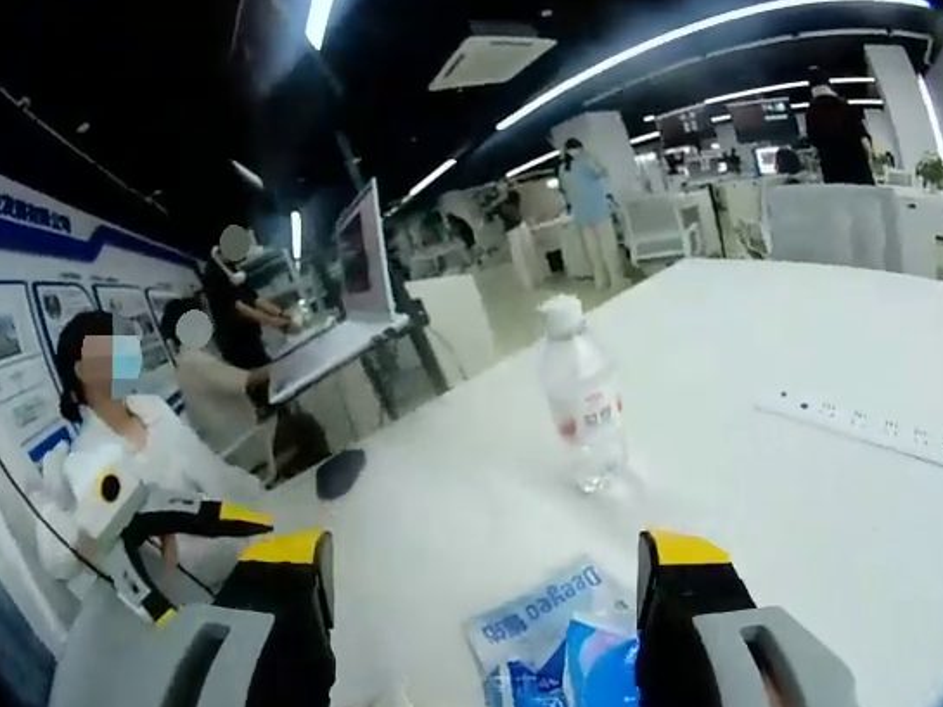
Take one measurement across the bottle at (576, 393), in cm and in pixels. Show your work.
Physical span ≈ 5.5 cm
Edge pixels: (549, 401), (616, 382)
Apparent span = √((616 − 549)² + (401 − 382)²) = 70 px
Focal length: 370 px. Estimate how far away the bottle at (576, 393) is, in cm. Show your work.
Depth = focal length × physical span / apparent span = 370 × 5.5 / 70 = 29.1 cm
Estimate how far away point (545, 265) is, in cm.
461.3
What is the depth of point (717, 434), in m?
0.307
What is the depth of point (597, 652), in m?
0.143
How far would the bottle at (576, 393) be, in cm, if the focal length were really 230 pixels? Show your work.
Depth = focal length × physical span / apparent span = 230 × 5.5 / 70 = 18.1 cm
